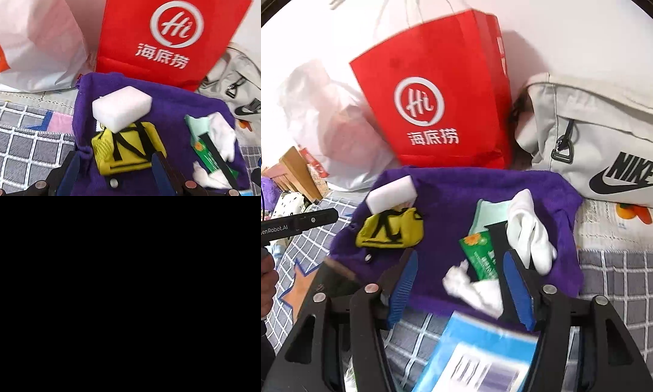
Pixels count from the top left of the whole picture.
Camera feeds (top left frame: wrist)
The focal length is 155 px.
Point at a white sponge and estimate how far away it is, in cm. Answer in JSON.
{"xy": [122, 107], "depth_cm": 21.4}
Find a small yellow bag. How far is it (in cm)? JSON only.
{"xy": [131, 149], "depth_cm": 22.2}
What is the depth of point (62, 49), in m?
0.202
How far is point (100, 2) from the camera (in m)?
0.249
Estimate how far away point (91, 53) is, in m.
0.291
